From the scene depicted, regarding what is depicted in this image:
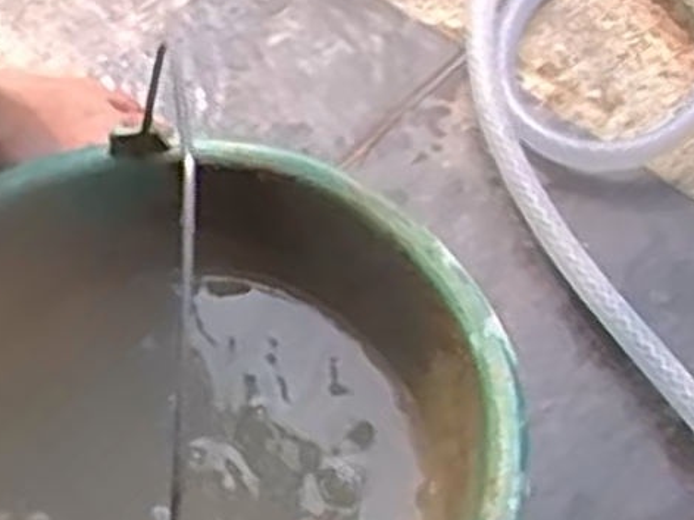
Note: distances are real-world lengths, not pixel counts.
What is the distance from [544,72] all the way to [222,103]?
20.9 cm

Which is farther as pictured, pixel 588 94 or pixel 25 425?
pixel 588 94

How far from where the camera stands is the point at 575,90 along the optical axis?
73.0cm

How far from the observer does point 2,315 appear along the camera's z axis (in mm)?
517

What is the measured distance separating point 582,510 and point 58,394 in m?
0.263

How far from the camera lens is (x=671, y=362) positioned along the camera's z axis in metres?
0.593

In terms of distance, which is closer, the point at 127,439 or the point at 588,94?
the point at 127,439

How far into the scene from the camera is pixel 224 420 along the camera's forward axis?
513 millimetres

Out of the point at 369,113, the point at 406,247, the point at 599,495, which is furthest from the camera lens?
the point at 369,113

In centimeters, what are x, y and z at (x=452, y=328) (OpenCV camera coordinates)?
(4.3, 2.8, 46.2)

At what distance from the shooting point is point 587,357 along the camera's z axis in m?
0.627

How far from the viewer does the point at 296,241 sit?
50.4 centimetres

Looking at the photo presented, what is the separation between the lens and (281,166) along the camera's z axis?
1.617ft

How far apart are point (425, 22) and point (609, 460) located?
32.3 cm

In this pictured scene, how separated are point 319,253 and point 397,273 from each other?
1.59 inches

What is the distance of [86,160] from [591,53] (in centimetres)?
38.7

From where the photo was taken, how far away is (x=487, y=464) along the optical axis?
0.424 meters

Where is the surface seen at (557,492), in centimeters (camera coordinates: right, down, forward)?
(11.0, 12.1, 58.5)

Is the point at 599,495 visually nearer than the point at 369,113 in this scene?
Yes

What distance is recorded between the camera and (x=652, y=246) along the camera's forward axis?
65.8cm

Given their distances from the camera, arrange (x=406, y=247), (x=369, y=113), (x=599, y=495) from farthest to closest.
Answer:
(x=369, y=113) → (x=599, y=495) → (x=406, y=247)

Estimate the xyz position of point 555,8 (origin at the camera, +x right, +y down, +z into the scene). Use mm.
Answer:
(144, -174, 771)

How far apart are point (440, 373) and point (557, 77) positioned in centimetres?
32.8
